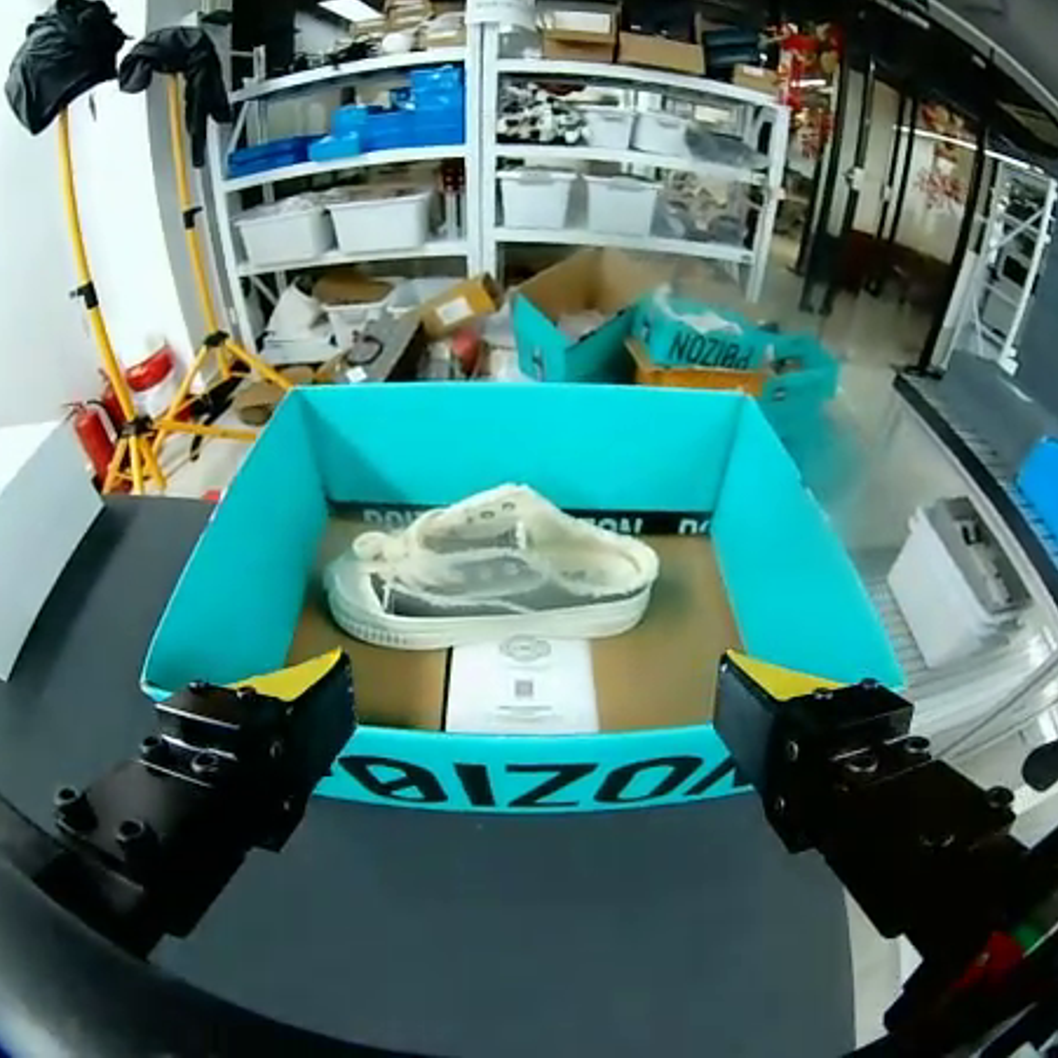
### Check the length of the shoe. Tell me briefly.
10.5 inches.

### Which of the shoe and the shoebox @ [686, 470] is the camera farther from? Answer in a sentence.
I think the shoebox.

